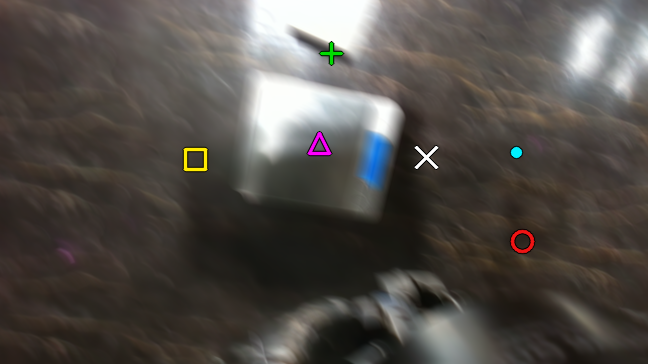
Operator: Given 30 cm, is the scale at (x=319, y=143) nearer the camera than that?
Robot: Nope
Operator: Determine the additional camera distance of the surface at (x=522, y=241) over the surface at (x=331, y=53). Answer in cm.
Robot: About 6.5 cm
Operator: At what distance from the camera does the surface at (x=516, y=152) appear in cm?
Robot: About 42.6 cm
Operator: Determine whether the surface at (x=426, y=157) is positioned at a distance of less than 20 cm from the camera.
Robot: Nope
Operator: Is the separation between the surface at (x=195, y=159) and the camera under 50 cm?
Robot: Yep
